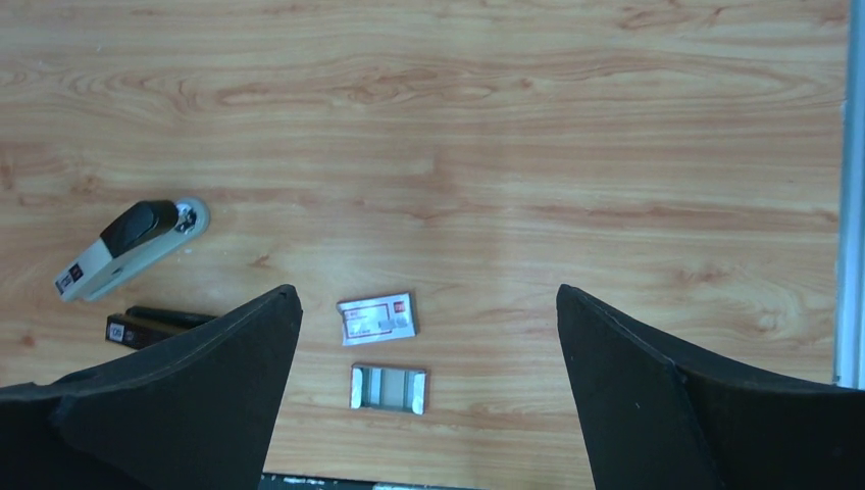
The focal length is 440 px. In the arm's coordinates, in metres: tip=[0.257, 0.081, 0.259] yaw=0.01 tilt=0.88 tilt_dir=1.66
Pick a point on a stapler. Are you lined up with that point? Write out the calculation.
Stapler: at (157, 225)
Going straight down, the gripper lands at: (450, 262)
Offset right in the image ≈ -0.242 m
Offset up in the image ≈ 0.033 m
Image right, in the arm's axes = (cos(yaw), sin(yaw)) = (cos(0.01), sin(0.01)) = (1.000, 0.010)
Image up, in the arm's axes = (-sin(yaw), cos(yaw)) = (-0.010, 1.000)
Move = offset right × image right + offset up × image up = -0.242 × (1.000, 0.010) + 0.033 × (-0.010, 1.000) = (-0.242, 0.031) m
New position = tip + move = (0.257, 0.081) + (-0.242, 0.031) = (0.015, 0.112) m
Distance to move = √((-0.242)² + 0.031²) = 0.244 m
Lined up (within 0.02 m)? 0.244 ≥ 0.02, so no
